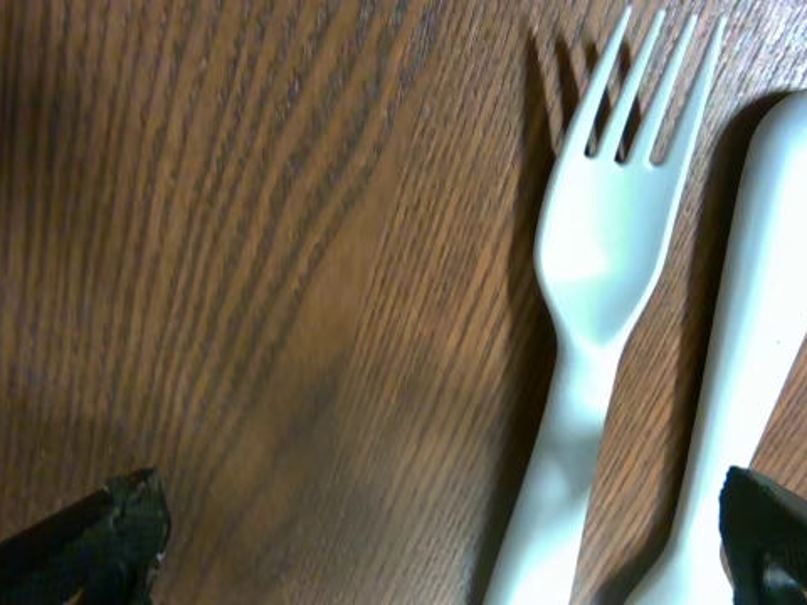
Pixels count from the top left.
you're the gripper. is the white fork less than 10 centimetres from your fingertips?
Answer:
yes
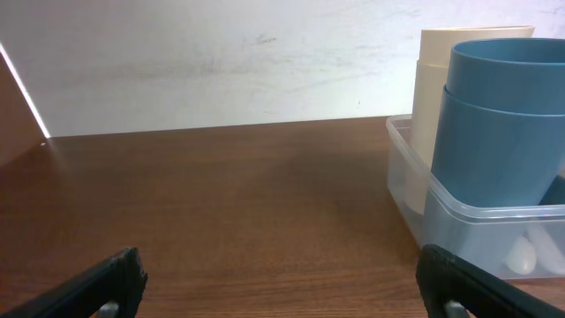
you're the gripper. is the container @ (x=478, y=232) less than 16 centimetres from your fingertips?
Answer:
no
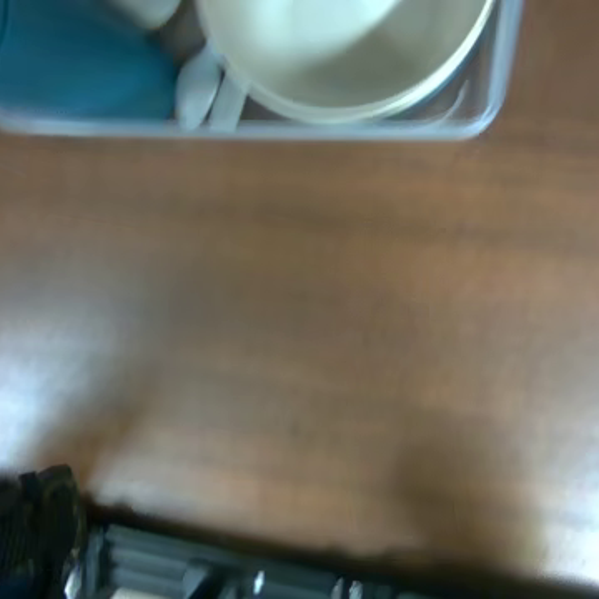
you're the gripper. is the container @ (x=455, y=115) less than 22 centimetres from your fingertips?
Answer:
no
